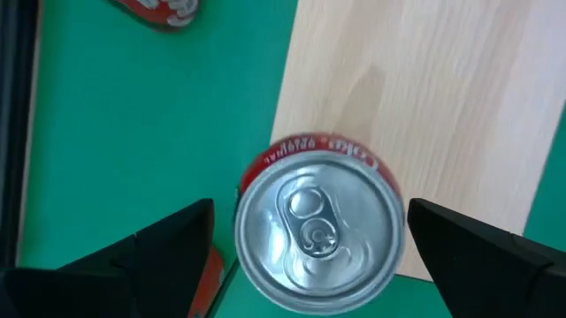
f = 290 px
- How far does the placed can seen at column 319, row 225 sit from the gripper fingertips?
- About 18 mm.
